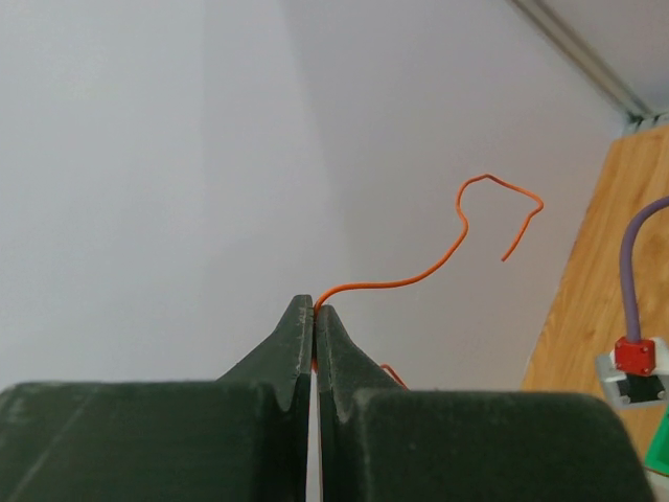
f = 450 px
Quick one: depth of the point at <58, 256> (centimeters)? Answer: around 49.5 centimeters
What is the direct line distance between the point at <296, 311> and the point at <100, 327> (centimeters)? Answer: around 46.2 centimeters
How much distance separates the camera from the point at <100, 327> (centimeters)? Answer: around 50.8 centimeters
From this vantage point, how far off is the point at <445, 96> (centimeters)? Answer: around 72.1 centimeters
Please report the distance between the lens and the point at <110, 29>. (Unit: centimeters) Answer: around 53.3 centimeters
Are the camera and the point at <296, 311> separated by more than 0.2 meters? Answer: nope
